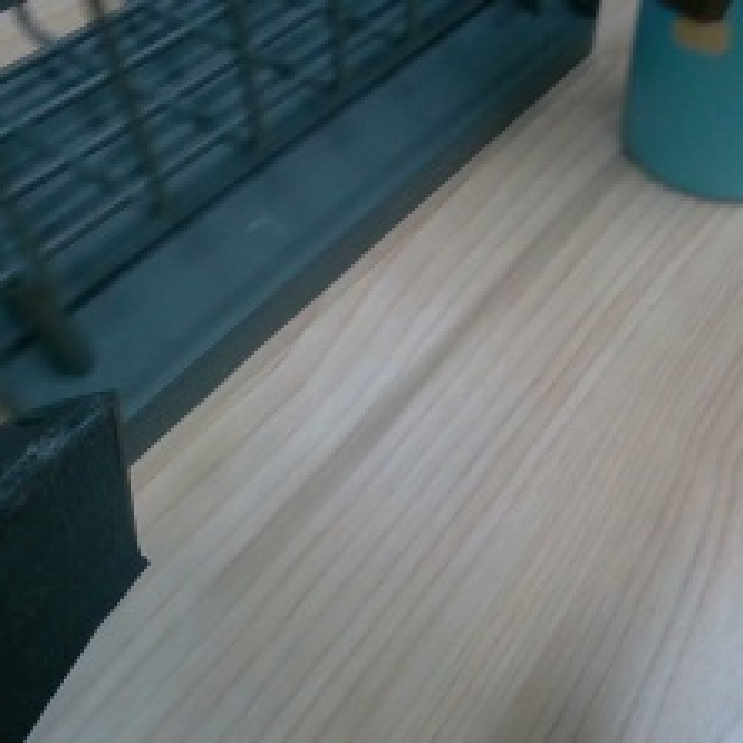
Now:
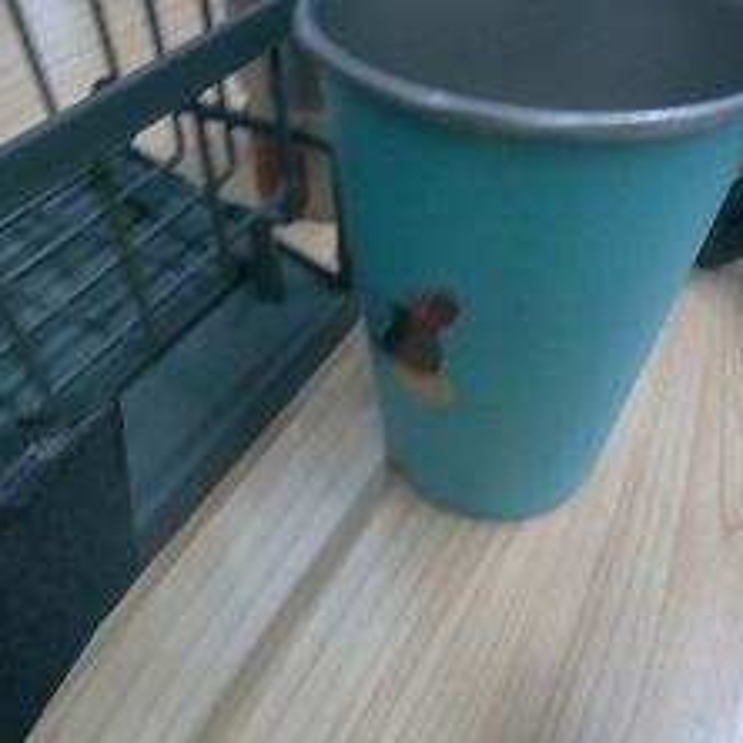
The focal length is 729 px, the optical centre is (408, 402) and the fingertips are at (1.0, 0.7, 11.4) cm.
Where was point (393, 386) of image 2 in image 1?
[666, 47]
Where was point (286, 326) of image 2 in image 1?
[541, 33]
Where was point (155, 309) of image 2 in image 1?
[420, 12]
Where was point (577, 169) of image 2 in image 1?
out of view
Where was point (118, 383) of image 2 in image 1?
[381, 73]
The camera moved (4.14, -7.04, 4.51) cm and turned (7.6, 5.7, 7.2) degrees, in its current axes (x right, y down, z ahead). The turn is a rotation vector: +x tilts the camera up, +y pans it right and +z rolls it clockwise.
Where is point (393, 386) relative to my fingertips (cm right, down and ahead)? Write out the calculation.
In image 1: (666, 47)
Lens distortion: small
Without the rotation = (666, 47) rotated by (-7.6, -5.7, -7.2) degrees = (539, 145)
Parallax in y = 145 − 386 = -241 px
Pixels from centre = 145 − 402 = -257 px
Depth = (focal length × move down − pixels from centre × move ahead) / parallax = (729 × (-7.04) − (-257) × 4.51) / (-241) = (-5132.16 − (-1159.07)) / (-241) = -3973.09 / (-241) = 16.5 cm
Right of the camera = (x − centre x) × depth / focal length = (393 − 408) × 16.5 / 729 = -0.3 cm
Down from the camera = (y − centre y) × depth / focal length = (386 − 402) × 16.5 / 729 = -0.4 cm
Offset = (right, down, depth) − fingertips = (-0.3, -0.4, 16.5) − (1.0, 0.7, 11.4) = (-1.3, -1.1, 5.1) cm
Between the fingers? no
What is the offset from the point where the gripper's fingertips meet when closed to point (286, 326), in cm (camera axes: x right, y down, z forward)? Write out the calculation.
In image 1: (541, 33)
Lens distortion: small
Without the rotation = (541, 33) rotated by (-7.6, -5.7, -7.2) degrees = (424, 142)
Parallax in y = 142 − 326 = -184 px
Pixels from centre = 142 − 402 = -260 px
Depth = (focal length × move down − pixels from centre × move ahead) / parallax = (729 × (-7.04) − (-260) × 4.51) / (-184) = (-5132.16 − (-1172.6)) / (-184) = -3959.56 / (-184) = 21.5 cm
Right of the camera = (x − centre x) × depth / focal length = (286 − 408) × 21.5 / 729 = -3.6 cm
Down from the camera = (y − centre y) × depth / focal length = (326 − 402) × 21.5 / 729 = -2.2 cm
Offset = (right, down, depth) − fingertips = (-3.6, -2.2, 21.5) − (1.0, 0.7, 11.4) = (-4.6, -2.9, 10.1) cm
Between the fingers? no
